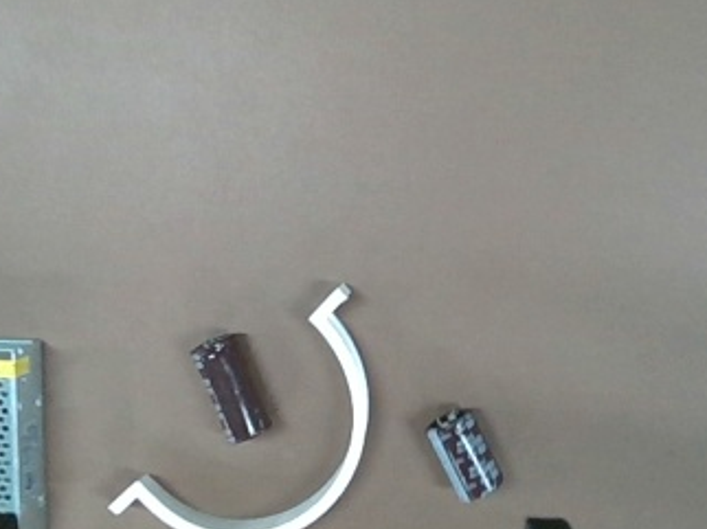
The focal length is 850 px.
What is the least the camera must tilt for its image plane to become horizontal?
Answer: ~7°.
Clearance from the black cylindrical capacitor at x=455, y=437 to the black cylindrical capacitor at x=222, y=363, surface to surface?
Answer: ~9.5 centimetres.
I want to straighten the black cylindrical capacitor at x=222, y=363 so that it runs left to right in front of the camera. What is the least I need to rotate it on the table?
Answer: ~66°.
